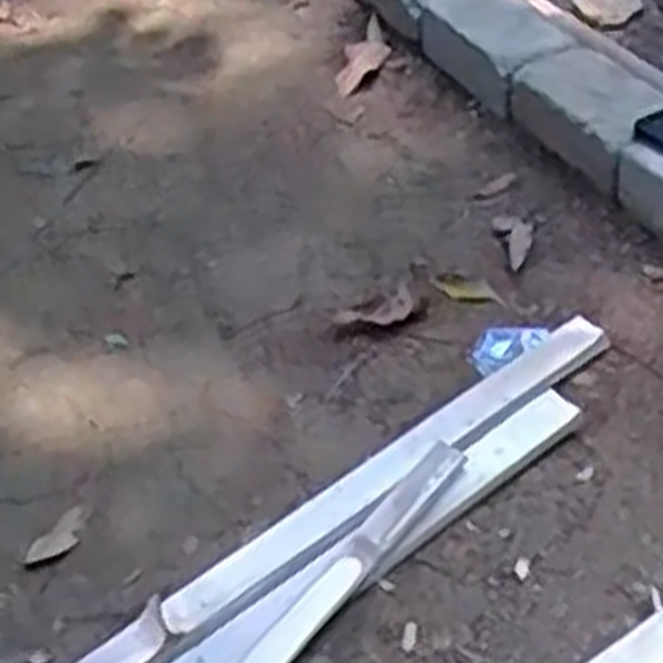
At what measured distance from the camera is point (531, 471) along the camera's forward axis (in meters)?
1.024

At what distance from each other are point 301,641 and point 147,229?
24.74 inches

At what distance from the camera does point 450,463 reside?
1.014 metres

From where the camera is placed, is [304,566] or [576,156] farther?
[576,156]

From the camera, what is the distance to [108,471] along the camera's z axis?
3.560 ft

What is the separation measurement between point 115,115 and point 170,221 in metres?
0.255

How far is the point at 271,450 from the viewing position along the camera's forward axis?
1084 mm

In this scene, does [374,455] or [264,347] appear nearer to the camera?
[374,455]

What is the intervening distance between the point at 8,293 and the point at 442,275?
1.468ft

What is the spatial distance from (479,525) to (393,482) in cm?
7.6

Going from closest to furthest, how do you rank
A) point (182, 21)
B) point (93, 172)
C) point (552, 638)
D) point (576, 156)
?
1. point (552, 638)
2. point (576, 156)
3. point (93, 172)
4. point (182, 21)

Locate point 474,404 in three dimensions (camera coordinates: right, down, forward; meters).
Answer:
(0.123, 0.063, 1.091)

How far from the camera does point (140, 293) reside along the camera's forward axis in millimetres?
1309

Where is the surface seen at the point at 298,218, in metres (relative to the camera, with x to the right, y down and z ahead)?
(-0.036, -0.122, 1.380)

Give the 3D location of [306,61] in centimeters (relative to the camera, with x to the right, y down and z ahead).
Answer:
(-3.3, -35.1, 166.6)

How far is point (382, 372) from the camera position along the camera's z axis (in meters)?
1.152

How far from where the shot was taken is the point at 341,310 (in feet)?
4.018

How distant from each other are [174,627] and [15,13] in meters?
1.288

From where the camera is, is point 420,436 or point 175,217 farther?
point 175,217

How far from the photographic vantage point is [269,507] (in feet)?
3.340

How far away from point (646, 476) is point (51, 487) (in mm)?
494

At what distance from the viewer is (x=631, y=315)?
120.3 centimetres

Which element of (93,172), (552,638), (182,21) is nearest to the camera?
(552,638)
